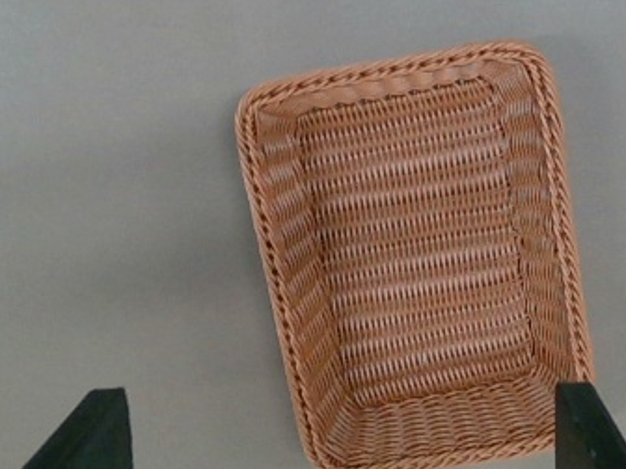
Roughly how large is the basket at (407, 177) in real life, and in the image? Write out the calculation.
True size: about 33.7 cm
Edge pixels: (387, 61), (458, 464)
Size in the image = sqrt((458 - 387)^2 + (464 - 61)^2) = 409 px
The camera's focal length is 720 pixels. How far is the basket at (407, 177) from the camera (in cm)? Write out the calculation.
Depth = focal length * true size / size in the image = 720 * 33.7 / 409 = 59.3 cm
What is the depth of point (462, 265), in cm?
62.3
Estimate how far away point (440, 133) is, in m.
0.603
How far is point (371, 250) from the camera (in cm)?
62.2
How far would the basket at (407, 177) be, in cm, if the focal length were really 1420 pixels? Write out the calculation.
Depth = focal length * true size / size in the image = 1420 * 33.7 / 409 = 117.0 cm
